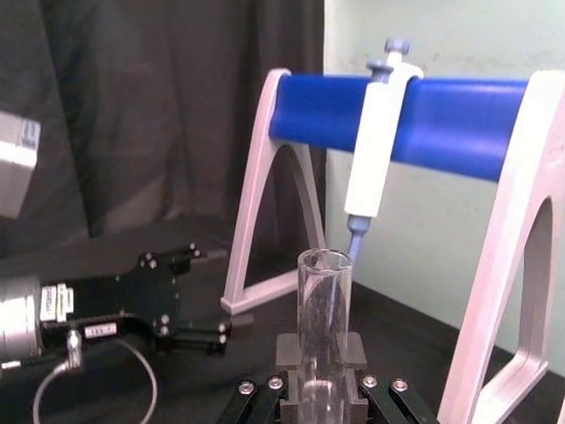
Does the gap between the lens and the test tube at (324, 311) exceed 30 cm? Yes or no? no
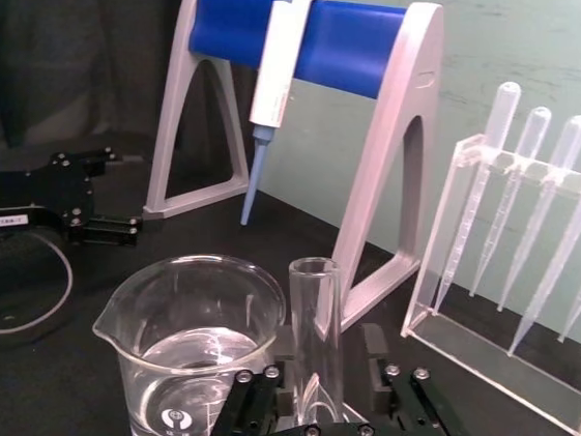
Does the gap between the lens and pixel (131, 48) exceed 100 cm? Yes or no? no
